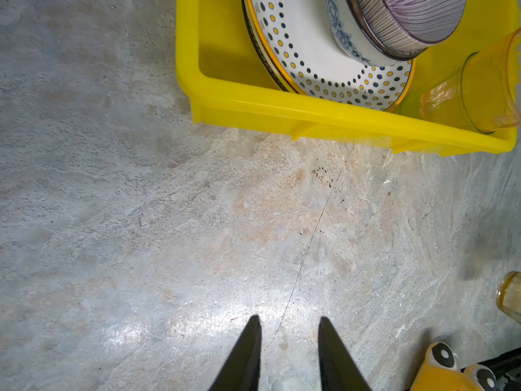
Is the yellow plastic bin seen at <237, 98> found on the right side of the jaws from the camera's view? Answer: no
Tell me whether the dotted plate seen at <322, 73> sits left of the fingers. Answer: no
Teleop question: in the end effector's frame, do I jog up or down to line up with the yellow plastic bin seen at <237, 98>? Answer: Up.
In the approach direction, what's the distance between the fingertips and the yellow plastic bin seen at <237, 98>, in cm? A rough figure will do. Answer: 9 centimetres forward.
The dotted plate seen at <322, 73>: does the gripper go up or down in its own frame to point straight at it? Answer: Up.
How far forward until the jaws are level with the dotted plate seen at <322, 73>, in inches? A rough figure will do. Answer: 8 inches.
